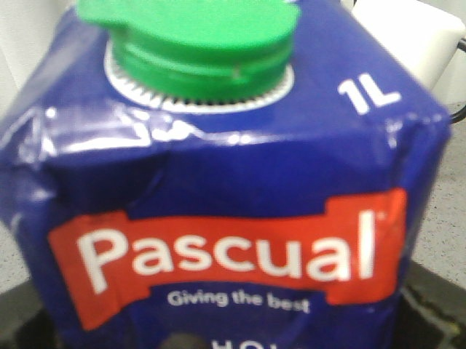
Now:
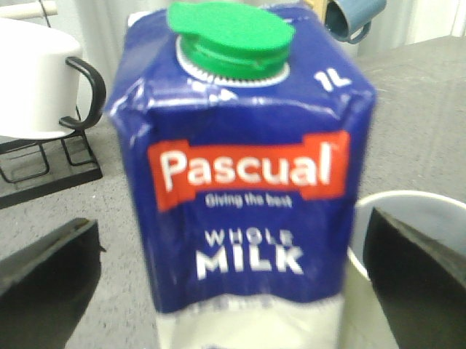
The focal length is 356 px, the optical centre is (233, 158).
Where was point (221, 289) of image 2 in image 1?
out of view
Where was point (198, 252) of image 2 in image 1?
out of view
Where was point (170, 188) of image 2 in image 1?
moved
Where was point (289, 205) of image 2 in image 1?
moved
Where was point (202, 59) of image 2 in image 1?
moved
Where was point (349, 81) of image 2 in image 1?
moved
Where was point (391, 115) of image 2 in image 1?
out of view
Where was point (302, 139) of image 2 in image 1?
moved
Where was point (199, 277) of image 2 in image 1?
out of view
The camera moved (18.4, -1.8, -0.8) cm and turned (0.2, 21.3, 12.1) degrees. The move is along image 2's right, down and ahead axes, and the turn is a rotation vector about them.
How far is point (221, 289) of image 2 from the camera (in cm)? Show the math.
Match in image 1: out of view, so can't triangulate
Depth by eye ≈ 12.1 cm
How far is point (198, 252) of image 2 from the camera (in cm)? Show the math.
Match in image 1: out of view, so can't triangulate
Depth by eye ≈ 11.3 cm
